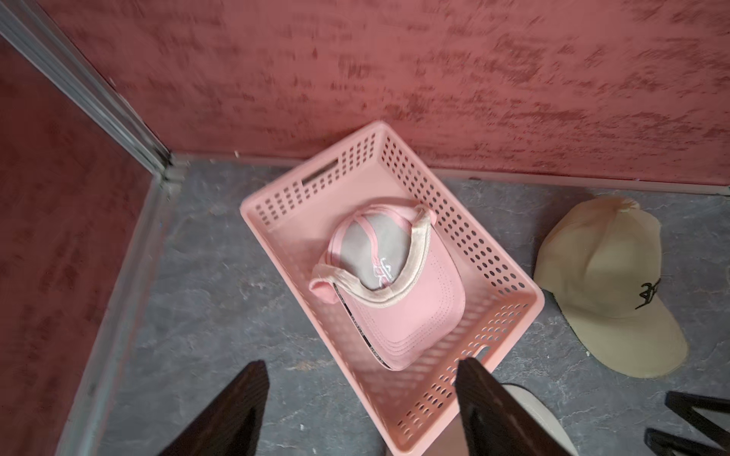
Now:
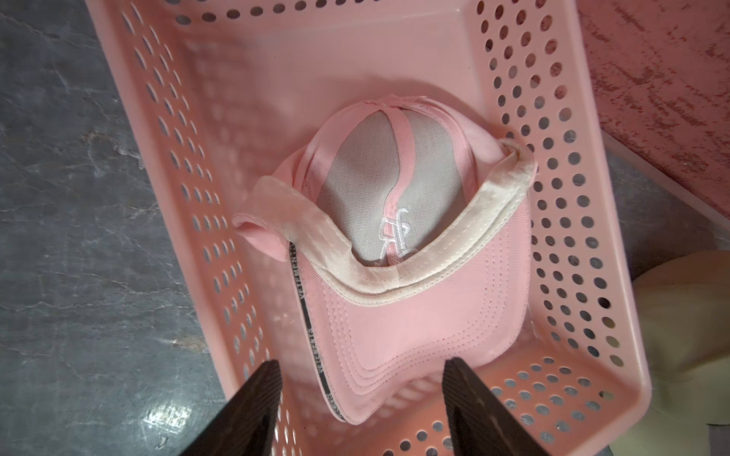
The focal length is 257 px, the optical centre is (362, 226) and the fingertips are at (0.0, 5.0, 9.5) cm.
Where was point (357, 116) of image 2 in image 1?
[344, 227]
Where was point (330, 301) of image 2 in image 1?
[361, 309]
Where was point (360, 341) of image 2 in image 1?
[383, 327]
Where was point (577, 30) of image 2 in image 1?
[411, 152]
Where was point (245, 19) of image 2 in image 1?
[289, 211]
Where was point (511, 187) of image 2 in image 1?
[423, 225]
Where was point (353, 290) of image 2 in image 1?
[369, 301]
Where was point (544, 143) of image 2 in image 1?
[433, 200]
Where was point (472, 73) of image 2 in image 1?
[394, 183]
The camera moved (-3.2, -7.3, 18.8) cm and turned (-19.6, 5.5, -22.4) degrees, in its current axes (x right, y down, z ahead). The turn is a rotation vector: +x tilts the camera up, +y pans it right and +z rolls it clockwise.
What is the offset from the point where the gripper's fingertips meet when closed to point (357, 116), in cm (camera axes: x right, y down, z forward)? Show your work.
Same point in image 1: (344, 227)
Lens distortion: small, but non-square pixels can throw off triangulation
Depth ≈ 17.4 cm
Right of the camera ≈ -0.3 cm
Down from the camera ≈ -7.0 cm
Offset = (right, down, depth) − fingertips = (-0.3, -7.0, 17.4) − (0.0, 5.0, 9.5) = (-0.3, -12.0, 7.9) cm
Between the fingers? no
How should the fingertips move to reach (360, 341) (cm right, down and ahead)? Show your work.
Same point in image 1: (383, 327)
Lens distortion: small
Corrected for the turn = (383, 327) rotated by (19.6, -5.5, 22.4) degrees = (337, 232)
Shift in y = 232 − 341 = -109 px
Pixels from centre = 232 − 226 = 6 px
Depth = (focal length × move down − pixels from centre × move ahead) / shift = (257 × (-7.3) − 6 × 18.8) / (-109) = (-1876.1 − 112.8) / (-109) = -1988.9 / (-109) = 18.2 cm
Right of the camera ≈ -0.1 cm
Down from the camera ≈ 7.7 cm
Offset = (right, down, depth) − fingertips = (-0.1, 7.7, 18.2) − (0.0, 5.0, 9.5) = (-0.1, 2.7, 8.7) cm
Between the fingers? no
